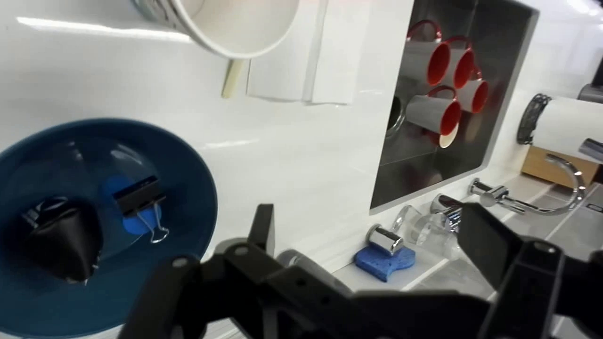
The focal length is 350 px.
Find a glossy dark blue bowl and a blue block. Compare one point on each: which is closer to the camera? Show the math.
Glossy dark blue bowl: at (61, 163), depth ~ 27.8 cm
Blue block: at (379, 264), depth ~ 64.9 cm
Comparison: 27.8 < 64.9
Answer: glossy dark blue bowl
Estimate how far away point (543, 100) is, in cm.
103.0
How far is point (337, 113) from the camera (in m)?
0.479
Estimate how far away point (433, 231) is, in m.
0.751
